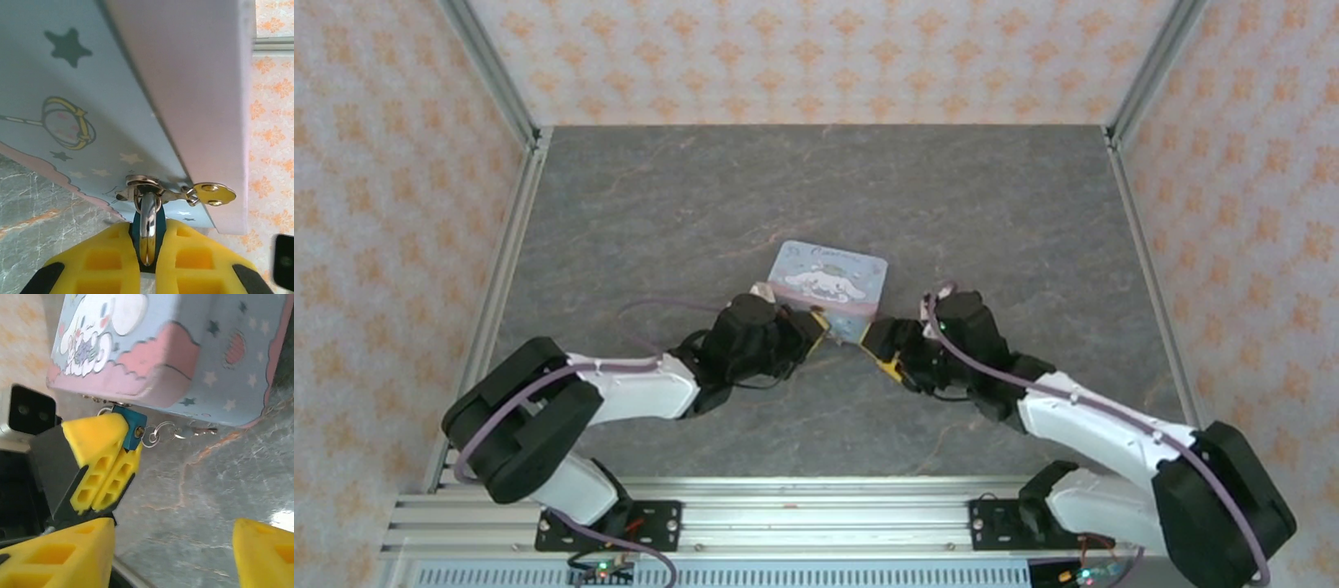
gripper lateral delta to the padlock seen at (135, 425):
2.5 cm left
